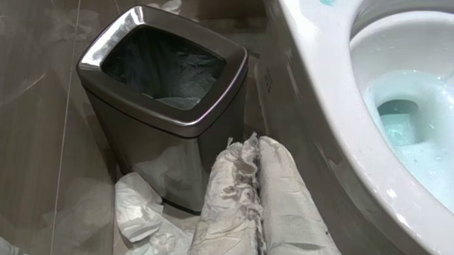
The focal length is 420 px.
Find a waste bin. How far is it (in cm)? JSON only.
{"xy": [163, 69], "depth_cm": 74.4}
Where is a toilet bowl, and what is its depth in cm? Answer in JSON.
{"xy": [442, 65], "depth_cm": 59.7}
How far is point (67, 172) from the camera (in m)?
0.602
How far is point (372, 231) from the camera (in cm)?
41.7
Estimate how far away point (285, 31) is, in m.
0.501
